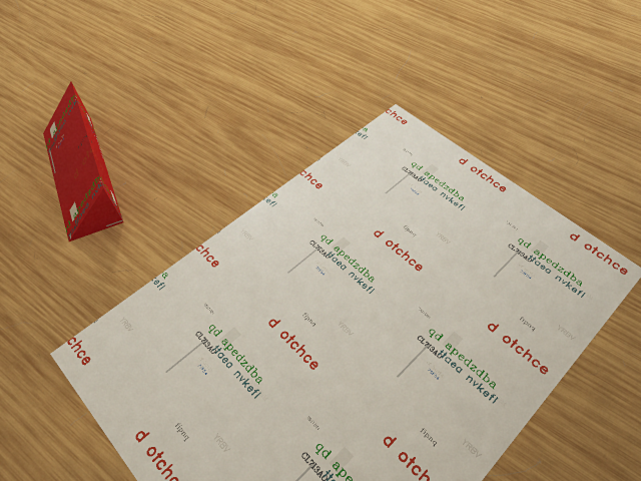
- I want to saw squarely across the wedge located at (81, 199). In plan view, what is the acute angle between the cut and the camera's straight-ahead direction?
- 65 degrees
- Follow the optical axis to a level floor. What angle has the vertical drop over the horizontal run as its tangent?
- 57 degrees
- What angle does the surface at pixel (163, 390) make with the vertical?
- 90 degrees
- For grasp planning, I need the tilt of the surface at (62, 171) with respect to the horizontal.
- 45 degrees
